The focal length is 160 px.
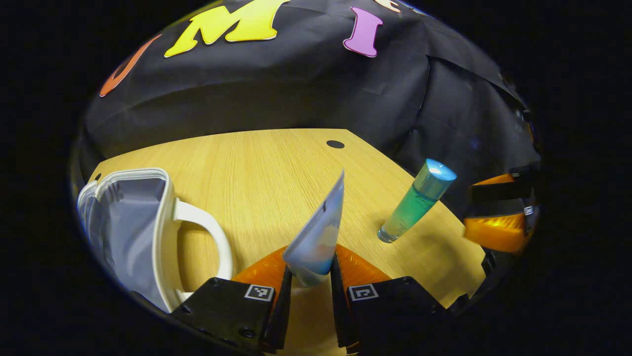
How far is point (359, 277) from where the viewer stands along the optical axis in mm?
80

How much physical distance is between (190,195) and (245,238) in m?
0.135

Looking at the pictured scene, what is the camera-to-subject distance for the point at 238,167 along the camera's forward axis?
272mm

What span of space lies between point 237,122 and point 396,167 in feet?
1.495

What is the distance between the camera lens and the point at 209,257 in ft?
0.433

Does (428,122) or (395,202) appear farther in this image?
(428,122)

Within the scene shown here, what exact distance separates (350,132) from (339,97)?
146 mm

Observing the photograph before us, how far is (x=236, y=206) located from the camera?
0.660 feet

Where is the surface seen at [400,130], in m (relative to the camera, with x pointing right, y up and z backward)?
(0.384, 0.255, -0.601)

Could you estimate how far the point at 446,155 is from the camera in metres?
0.488

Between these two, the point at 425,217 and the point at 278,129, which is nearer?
the point at 425,217

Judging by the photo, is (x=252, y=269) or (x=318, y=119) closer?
(x=252, y=269)

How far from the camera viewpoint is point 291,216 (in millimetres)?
204

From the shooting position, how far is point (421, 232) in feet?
0.677

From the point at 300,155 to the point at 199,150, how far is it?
254 mm

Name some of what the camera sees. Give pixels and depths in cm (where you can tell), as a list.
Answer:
- pale blue squeeze tube (321, 233)
- green bottle (416, 200): 13.2 cm
- open white suitcase (130, 227)

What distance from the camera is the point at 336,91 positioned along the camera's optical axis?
413 mm

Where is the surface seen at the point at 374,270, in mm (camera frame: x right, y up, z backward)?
(41, -71, -87)
